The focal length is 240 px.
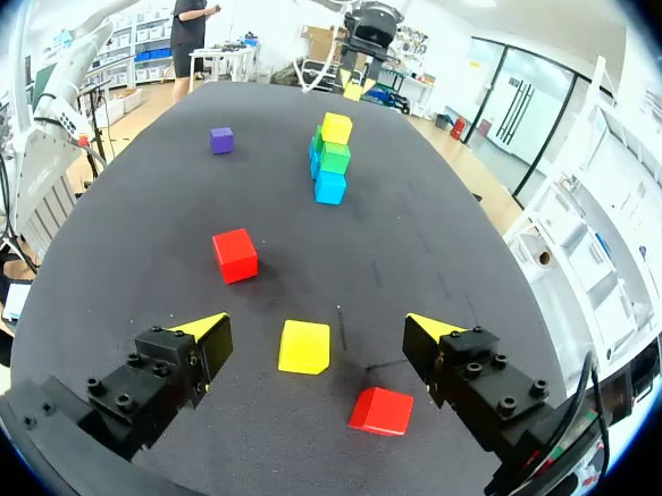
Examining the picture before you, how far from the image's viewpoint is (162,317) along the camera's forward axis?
0.498 ft

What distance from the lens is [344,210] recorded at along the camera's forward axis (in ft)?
0.945

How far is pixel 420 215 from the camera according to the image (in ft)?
1.060

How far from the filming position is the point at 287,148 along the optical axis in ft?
1.171

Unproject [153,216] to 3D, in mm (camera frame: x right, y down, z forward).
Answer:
(-193, -32, 209)

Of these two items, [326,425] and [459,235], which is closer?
[326,425]

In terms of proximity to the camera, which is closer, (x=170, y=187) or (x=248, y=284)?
(x=248, y=284)

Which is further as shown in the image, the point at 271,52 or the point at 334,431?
the point at 271,52

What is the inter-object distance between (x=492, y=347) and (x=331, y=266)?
175 mm

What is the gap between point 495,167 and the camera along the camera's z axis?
297.6cm

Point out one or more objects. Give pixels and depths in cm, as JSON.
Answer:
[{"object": "red cube", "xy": [382, 410], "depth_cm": 12.5}, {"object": "loose yellow cube", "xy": [304, 347], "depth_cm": 14.2}]

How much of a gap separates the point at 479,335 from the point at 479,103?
14.737 feet

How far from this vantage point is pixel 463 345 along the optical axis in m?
0.066

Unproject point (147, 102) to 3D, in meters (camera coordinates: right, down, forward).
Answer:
(-2.565, -1.978, 2.125)

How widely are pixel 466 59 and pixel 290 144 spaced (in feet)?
14.823

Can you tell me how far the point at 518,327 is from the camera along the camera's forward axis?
0.229 m

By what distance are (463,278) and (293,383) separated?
0.744ft

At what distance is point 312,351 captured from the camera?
142 mm
